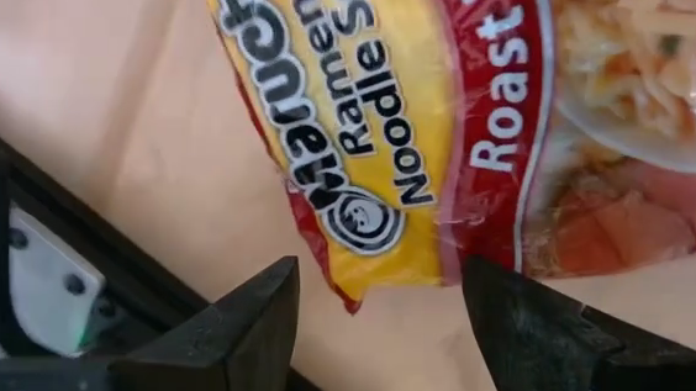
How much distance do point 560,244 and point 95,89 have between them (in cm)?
16.0

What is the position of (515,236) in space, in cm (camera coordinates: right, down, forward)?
(4.0, 1.0, 9.6)

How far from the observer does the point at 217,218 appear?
14.7 centimetres

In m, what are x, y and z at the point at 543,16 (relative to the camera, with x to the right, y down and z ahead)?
(0.036, -0.033, 0.074)

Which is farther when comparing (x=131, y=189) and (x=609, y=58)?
(x=131, y=189)

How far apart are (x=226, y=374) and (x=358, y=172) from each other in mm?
52

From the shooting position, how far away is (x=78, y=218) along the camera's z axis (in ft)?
0.51

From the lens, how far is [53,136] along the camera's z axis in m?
0.16

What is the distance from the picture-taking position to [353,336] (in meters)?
0.14

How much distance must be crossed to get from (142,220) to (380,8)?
128mm

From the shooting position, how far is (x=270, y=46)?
8.5 cm

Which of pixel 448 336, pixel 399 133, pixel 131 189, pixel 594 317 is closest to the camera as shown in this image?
pixel 594 317

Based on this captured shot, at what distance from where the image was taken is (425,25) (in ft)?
0.25

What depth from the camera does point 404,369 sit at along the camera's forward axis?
14.2 centimetres

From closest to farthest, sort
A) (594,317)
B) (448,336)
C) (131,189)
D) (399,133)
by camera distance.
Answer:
(594,317)
(399,133)
(448,336)
(131,189)

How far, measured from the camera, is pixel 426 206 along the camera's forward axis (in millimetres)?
94

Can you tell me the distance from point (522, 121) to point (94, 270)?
153 millimetres

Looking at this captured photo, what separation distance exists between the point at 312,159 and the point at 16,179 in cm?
13.9

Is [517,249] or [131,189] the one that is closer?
[517,249]

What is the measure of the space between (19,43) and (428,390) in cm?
19.8

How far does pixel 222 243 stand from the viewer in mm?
150

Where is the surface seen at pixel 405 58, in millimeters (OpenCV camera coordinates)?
(11, -27, 81)
